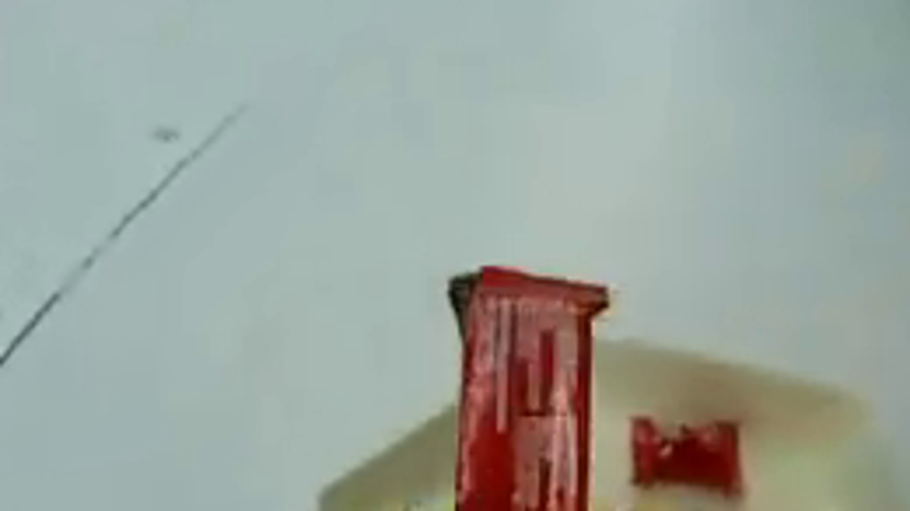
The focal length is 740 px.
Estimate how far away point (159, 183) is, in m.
0.412
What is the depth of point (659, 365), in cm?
27.1
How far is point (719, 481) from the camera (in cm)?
25.0
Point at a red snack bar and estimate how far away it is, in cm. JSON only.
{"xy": [530, 477], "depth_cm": 13.5}
